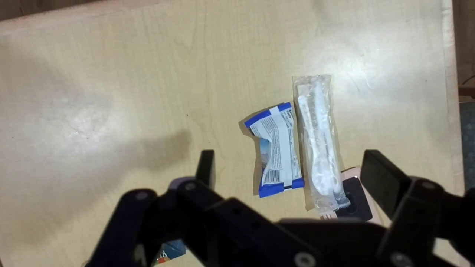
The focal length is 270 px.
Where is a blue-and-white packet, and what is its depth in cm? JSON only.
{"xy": [282, 151], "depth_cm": 38.6}
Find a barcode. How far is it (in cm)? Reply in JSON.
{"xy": [274, 175], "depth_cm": 40.0}
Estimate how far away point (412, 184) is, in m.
0.12
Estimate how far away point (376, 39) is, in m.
0.39
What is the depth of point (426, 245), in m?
0.07
